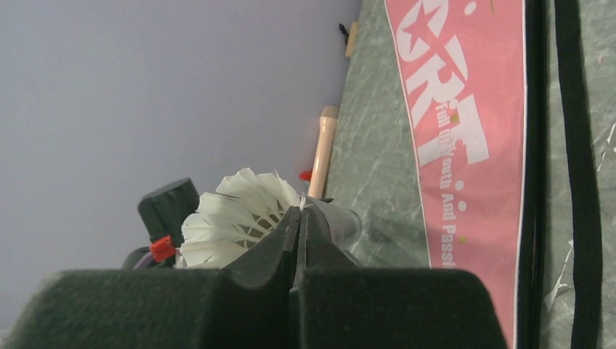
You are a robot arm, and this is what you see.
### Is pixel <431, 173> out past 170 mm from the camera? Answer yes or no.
yes

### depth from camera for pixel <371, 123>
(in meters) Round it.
0.58 m

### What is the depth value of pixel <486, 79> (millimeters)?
357 mm

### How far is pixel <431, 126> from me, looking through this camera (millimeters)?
424 mm

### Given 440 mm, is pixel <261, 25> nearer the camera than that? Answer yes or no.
no

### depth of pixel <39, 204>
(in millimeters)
570 mm

